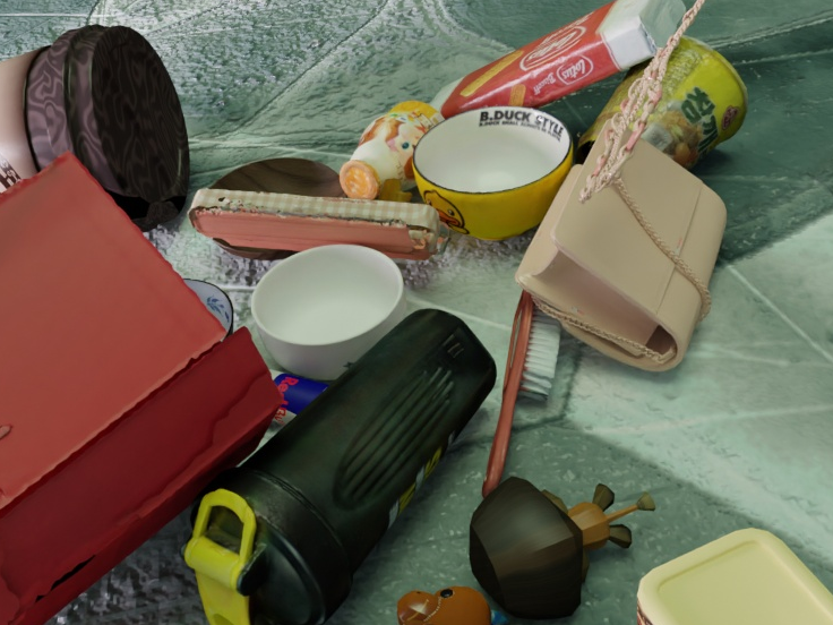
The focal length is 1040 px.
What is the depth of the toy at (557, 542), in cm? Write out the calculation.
Edges: (475, 509), (653, 509)
True size ≈ 9.4 cm
Size in pixels = 653 - 475 = 178 px
Distance from the camera = focal length × true size / size in pixels = 1040 × 9.4 / 178 = 54.9 cm
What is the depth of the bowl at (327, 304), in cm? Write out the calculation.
Edges: (250, 312), (404, 312)
True size ≈ 10.5 cm
Size in pixels = 404 - 250 = 154 px
Distance from the camera = focal length × true size / size in pixels = 1040 × 10.5 / 154 = 70.9 cm
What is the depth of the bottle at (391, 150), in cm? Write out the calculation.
Edges: (419, 101), (356, 199)
True size ≈ 9.4 cm
Size in pixels = √((419 - 356)² + (199 - 101)²) = 117 px
Distance from the camera = focal length × true size / size in pixels = 1040 × 9.4 / 117 = 83.6 cm
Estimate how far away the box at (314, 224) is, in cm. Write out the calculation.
Edges: (188, 214), (441, 233)
True size ≈ 18.4 cm
Size in pixels = √((441 - 188)² + (233 - 214)²) = 254 px
Distance from the camera = focal length × true size / size in pixels = 1040 × 18.4 / 254 = 75.3 cm
